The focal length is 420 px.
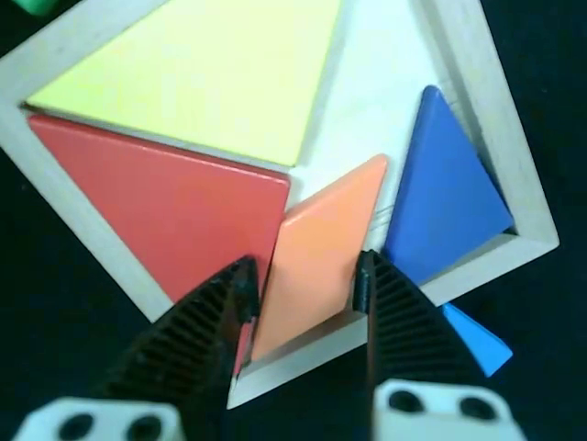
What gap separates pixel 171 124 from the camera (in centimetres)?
11.0

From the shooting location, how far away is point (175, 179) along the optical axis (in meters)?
0.115

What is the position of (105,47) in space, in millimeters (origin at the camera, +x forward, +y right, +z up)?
(102, -45, 41)

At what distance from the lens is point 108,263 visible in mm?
123

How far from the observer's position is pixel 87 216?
0.118 meters

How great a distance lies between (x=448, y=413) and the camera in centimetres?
7.3

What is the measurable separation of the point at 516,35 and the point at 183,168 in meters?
0.095

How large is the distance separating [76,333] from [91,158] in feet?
0.199

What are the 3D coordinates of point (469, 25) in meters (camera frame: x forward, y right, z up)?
(0.106, 0.046, 0.048)

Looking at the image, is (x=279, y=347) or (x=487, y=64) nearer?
(x=487, y=64)

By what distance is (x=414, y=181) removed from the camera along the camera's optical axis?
0.394 ft

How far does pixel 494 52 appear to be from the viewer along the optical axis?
11.0 cm

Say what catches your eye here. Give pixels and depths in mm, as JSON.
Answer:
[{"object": "square wooden tray", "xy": [494, 119], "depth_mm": 115}, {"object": "blue triangle", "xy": [445, 197], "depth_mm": 123}, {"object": "yellow triangle", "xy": [210, 79], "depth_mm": 106}, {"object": "orange parallelogram", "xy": [316, 254], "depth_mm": 128}, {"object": "red triangle", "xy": [166, 216], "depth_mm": 119}]

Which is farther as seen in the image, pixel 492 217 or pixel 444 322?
pixel 492 217

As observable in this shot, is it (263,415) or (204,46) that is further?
(263,415)

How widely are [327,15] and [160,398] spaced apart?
0.093 meters

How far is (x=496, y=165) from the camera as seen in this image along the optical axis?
0.120 meters

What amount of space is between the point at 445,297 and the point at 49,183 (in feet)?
0.404
